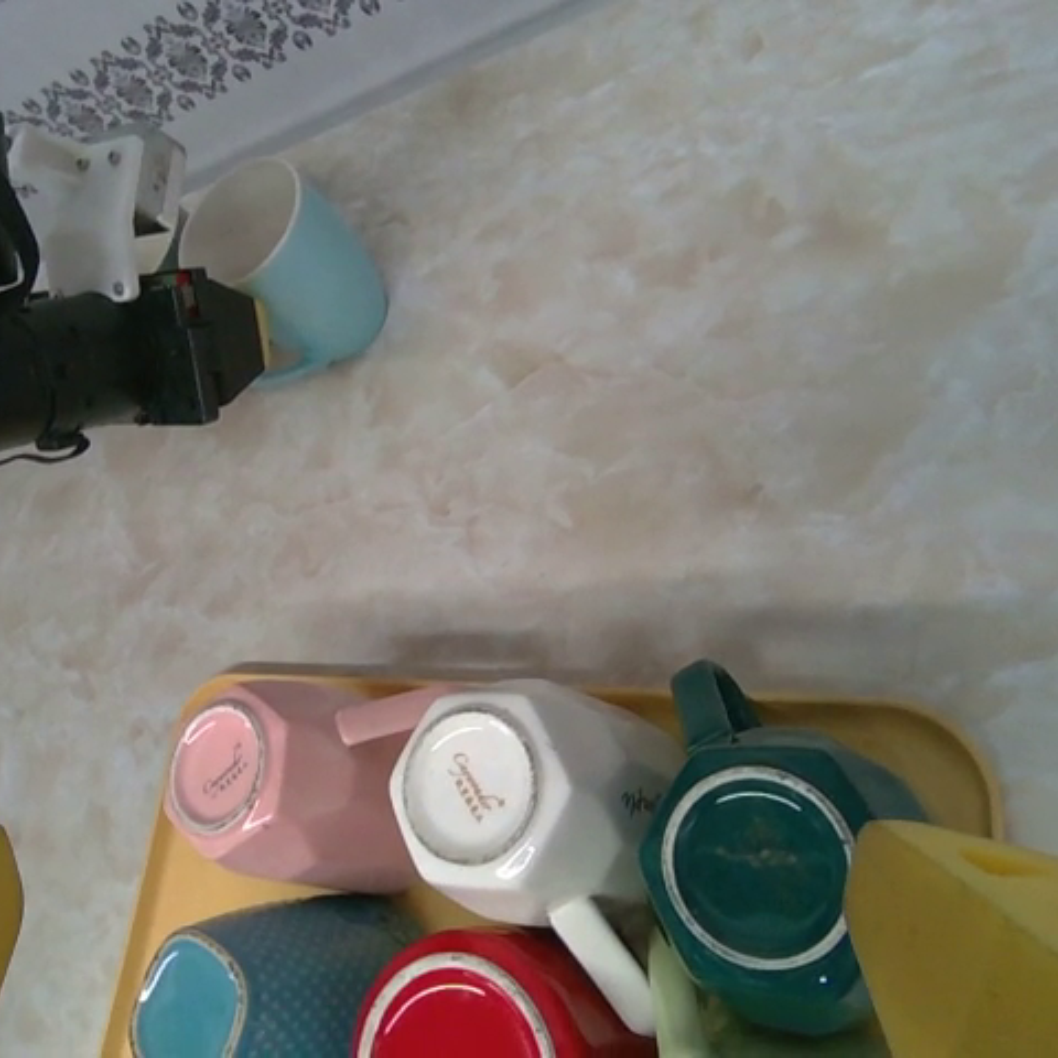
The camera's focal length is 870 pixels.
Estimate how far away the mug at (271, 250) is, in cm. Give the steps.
Real size ≈ 12.2 cm
Edges: (224, 178), (343, 361)
Apparent size = √((343 - 224)² + (361 - 178)²) = 218 px
Depth = focal length × real size / apparent size = 870 × 12.2 / 218 = 48.7 cm
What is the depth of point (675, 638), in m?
0.360
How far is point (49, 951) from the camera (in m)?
0.483
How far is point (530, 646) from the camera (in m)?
0.395
